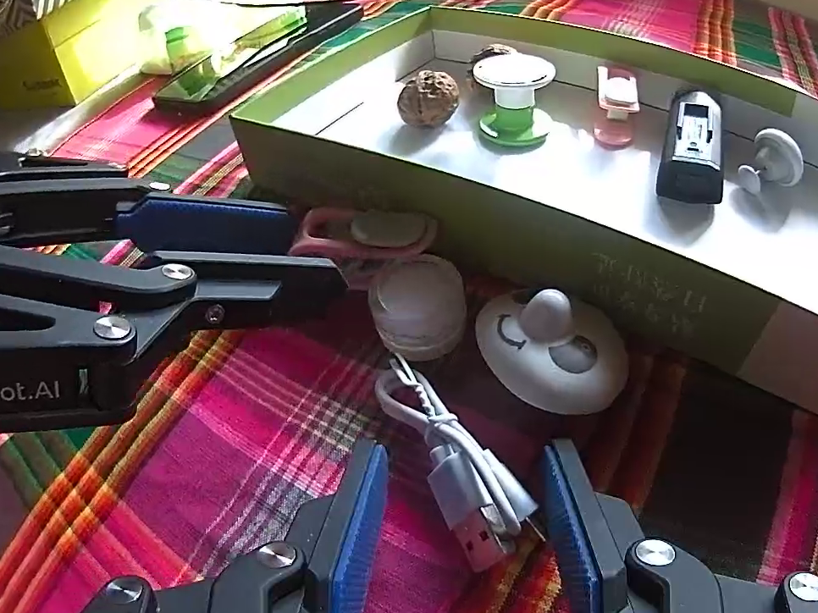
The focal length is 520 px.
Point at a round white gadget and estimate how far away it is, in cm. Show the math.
Pixel: (554, 350)
Edge pixels: (479, 316), (623, 386)
Apparent size = √((623 - 479)² + (386 - 316)²) = 160 px
Real size ≈ 4.2 cm
Depth = focal length × real size / apparent size = 520 × 4.2 / 160 = 13.7 cm
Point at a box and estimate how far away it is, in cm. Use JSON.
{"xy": [653, 255], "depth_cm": 12.5}
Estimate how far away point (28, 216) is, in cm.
11.4
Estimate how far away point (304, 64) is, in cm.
30.5
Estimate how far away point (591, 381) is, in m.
0.12
